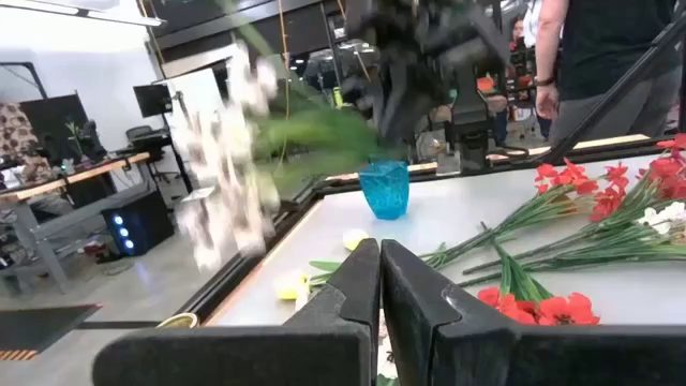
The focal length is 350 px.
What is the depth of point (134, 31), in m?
4.730
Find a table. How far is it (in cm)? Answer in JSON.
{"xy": [472, 209], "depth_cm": 57.7}
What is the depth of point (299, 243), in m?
0.604
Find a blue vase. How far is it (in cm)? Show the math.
Location: (384, 189)
Opposite edges: (362, 190), (408, 190)
Size in the image = 408 - 362 = 46 px
Actual size ≈ 8.2 cm
Depth = focal length · actual size / size in the image = 350 · 8.2 / 46 = 62.4 cm
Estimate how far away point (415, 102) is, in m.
0.313
